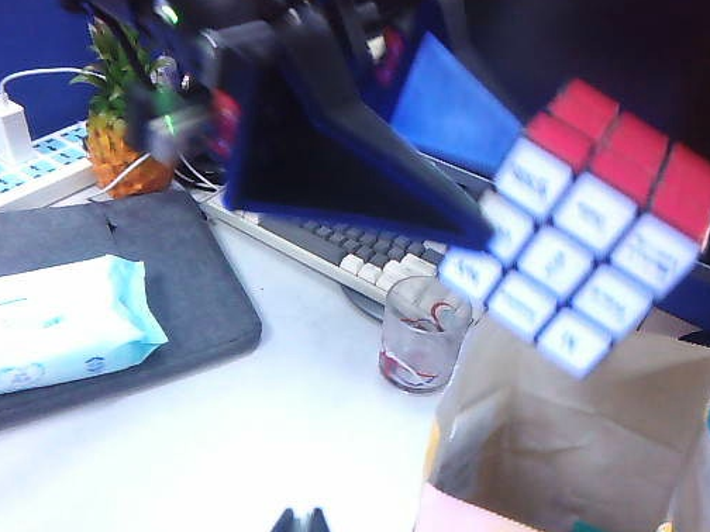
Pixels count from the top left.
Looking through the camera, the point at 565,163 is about 17.9 cm away.
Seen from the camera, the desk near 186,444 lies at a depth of 55.2 cm.
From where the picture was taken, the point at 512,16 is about 49.7 cm away.
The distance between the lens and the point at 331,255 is 71.1 cm.
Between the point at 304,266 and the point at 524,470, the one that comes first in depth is the point at 524,470.
